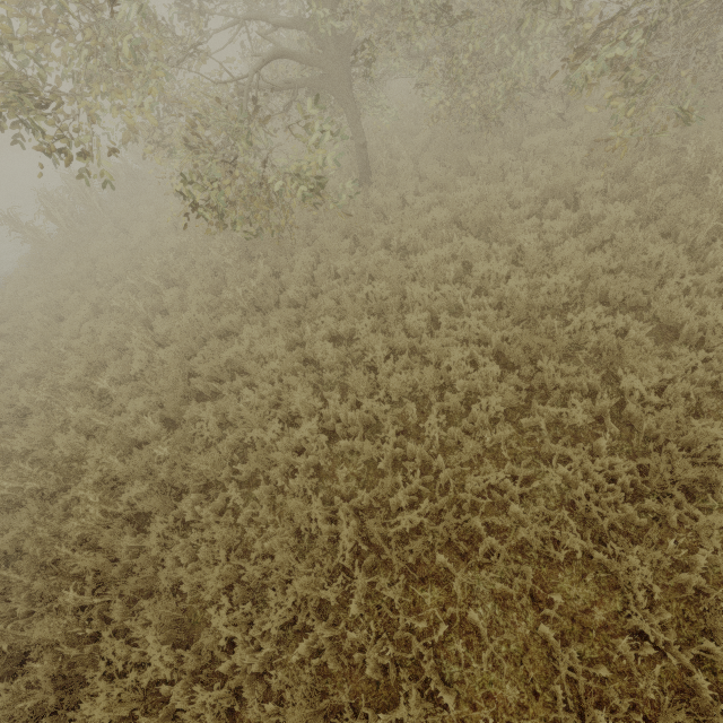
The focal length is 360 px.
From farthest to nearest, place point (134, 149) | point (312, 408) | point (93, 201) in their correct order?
point (134, 149), point (93, 201), point (312, 408)

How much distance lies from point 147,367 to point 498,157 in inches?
381

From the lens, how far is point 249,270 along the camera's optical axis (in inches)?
369

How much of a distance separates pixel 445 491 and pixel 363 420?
173 cm

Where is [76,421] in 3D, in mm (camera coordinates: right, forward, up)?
(-6004, 7609, -1272)

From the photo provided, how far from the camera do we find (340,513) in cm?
483

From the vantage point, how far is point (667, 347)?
5543 mm

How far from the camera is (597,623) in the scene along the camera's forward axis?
3939 mm

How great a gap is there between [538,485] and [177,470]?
552 cm

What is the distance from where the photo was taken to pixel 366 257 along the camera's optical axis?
834 cm

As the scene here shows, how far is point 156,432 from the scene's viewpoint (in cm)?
698

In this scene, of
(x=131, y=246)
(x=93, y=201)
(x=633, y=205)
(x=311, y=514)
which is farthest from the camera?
(x=93, y=201)

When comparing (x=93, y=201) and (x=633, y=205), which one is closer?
(x=633, y=205)

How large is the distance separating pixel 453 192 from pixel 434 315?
153 inches

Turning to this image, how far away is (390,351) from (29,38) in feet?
20.4

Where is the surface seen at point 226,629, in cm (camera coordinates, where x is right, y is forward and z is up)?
(-164, 439, -326)

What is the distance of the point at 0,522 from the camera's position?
22.4ft

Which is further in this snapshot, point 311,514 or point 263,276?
point 263,276

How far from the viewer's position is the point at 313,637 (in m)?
4.38

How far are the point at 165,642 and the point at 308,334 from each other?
5284mm

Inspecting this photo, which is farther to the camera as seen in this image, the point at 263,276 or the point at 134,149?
the point at 134,149

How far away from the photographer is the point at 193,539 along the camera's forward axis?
5.69 metres

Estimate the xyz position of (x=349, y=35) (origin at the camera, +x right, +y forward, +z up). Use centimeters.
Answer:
(-27, 810, 730)
